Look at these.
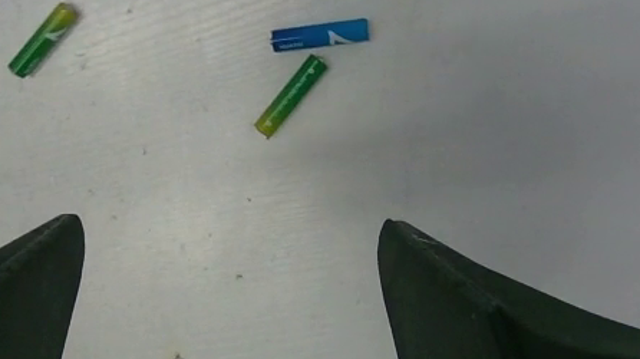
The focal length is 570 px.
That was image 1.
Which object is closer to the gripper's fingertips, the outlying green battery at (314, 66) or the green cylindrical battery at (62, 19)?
The outlying green battery.
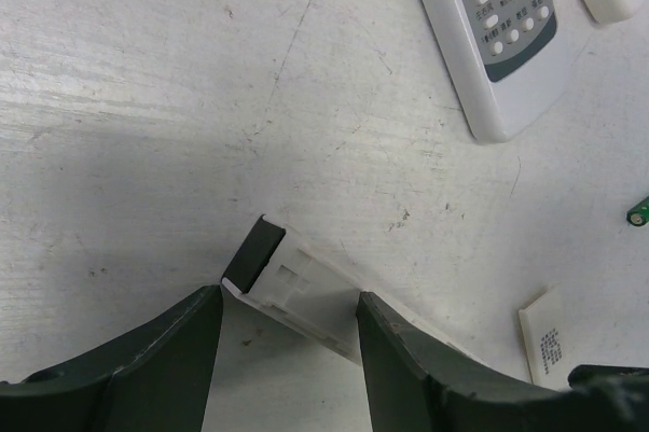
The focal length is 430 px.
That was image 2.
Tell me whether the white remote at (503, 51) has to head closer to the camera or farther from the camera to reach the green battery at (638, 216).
Farther.
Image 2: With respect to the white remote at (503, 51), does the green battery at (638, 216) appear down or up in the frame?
Down.
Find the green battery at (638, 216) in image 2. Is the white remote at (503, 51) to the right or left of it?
Left.
